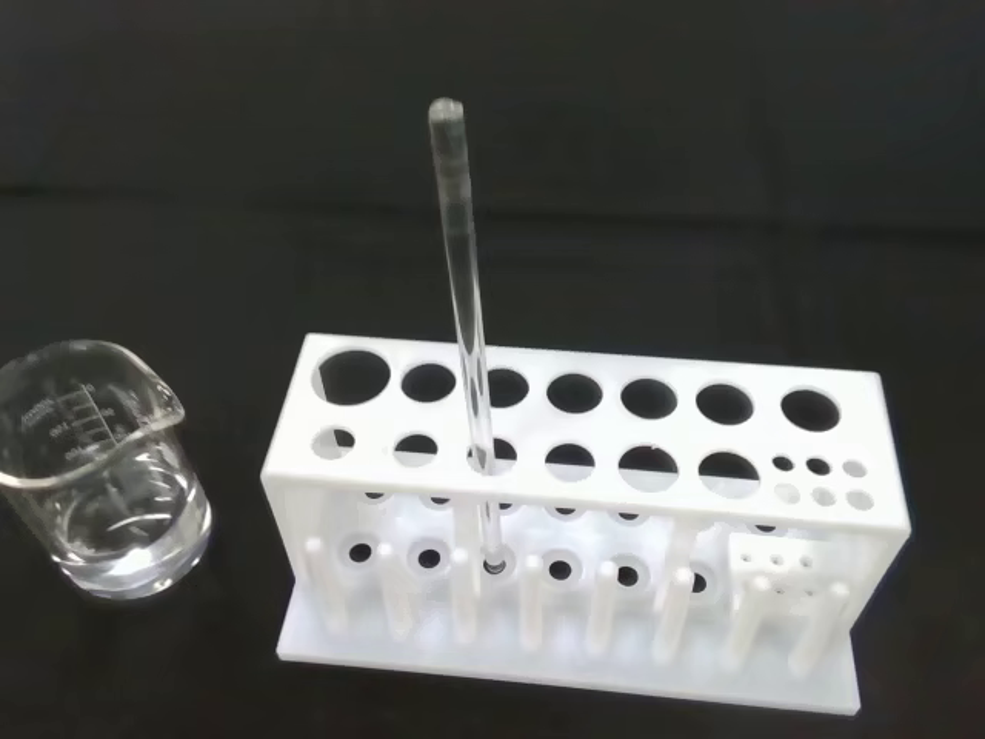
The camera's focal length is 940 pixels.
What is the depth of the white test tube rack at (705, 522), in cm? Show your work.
Real size ≈ 22.6 cm
Opposite edges: (266, 492), (900, 547)
Size in the image = √((900 − 266)² + (547 − 492)²) = 636 px
Distance from the camera = focal length × real size / size in the image = 940 × 22.6 / 636 = 33.4 cm
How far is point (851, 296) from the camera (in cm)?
51.6
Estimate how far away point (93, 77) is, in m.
0.658
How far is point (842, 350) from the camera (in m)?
0.491
